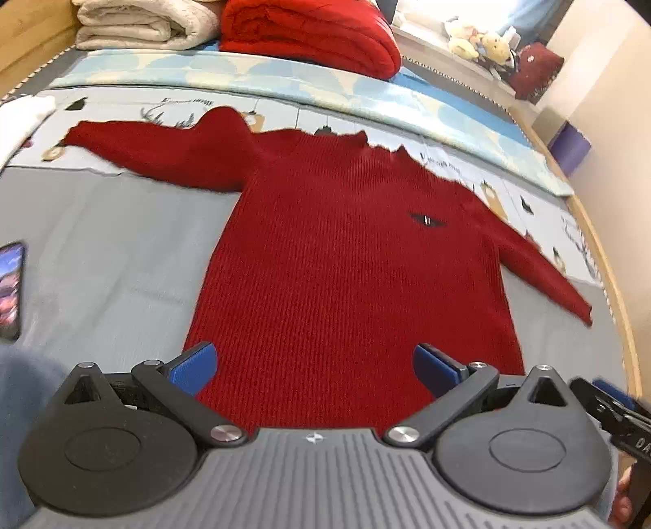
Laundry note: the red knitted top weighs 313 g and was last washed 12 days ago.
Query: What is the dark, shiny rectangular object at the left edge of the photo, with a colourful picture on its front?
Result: It looks like a smartphone with its screen lit up.
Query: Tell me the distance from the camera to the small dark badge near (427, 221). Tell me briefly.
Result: 518 mm from the camera.
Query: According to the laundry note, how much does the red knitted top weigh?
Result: The note says it weighs 313 g.
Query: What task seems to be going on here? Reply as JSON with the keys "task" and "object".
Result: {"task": "folding clothing", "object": "sweater"}
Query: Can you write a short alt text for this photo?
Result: A gripper with two dark jaws reaches towards a red long-sleeved top spread flat on a bed, with folded bedding behind it.
